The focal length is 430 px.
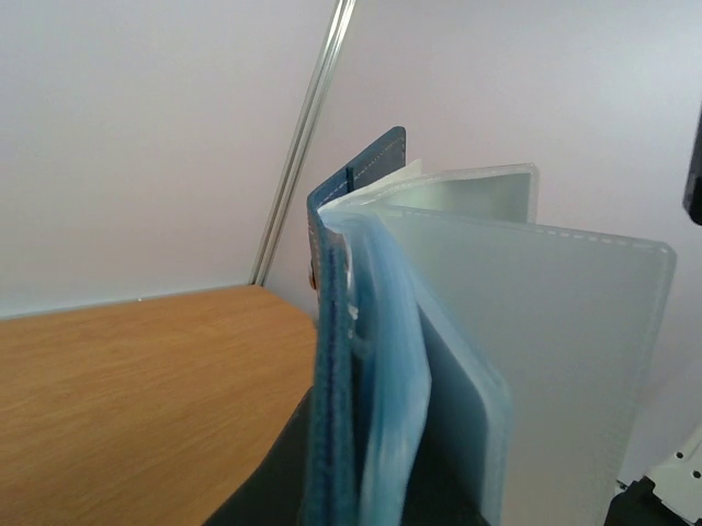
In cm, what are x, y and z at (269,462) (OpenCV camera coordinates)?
(-1.2, 3.0, 6.3)

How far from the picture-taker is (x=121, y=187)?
0.645 metres

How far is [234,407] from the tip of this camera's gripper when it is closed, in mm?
500

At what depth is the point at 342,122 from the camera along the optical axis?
887 millimetres

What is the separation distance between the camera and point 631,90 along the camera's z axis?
24.64 inches

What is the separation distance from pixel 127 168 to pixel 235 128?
8.36 inches

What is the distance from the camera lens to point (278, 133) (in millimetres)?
875

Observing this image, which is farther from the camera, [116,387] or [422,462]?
[116,387]

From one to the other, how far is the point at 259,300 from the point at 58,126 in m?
0.472

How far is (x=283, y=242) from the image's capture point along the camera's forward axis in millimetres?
976

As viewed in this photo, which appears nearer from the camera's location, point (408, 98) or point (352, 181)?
point (352, 181)

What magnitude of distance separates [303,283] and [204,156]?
0.346 metres

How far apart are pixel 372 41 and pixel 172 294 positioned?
0.629m

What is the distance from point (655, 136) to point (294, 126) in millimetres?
638

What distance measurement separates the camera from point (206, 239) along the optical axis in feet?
2.740

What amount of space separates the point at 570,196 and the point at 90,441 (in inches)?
28.44

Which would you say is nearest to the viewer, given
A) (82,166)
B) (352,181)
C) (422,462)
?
(422,462)

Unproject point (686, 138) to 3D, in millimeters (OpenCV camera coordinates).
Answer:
(477, -171, 599)

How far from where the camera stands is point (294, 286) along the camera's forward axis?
3.167 ft

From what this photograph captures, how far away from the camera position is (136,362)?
1.859 feet

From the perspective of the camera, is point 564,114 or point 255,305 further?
point 255,305

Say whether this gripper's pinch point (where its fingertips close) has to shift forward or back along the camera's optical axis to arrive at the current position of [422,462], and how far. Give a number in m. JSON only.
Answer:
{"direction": "back", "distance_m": 0.033}

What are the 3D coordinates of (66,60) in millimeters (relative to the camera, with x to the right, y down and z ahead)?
(-343, -243, 518)

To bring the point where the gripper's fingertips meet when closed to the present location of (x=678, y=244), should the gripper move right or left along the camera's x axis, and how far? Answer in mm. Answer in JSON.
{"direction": "right", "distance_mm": 480}

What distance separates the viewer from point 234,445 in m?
0.484

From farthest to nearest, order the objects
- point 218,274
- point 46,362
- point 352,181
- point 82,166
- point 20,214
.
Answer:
point 218,274 → point 82,166 → point 20,214 → point 46,362 → point 352,181

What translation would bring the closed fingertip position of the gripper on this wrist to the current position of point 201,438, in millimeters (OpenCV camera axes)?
(-164, 166, 381)
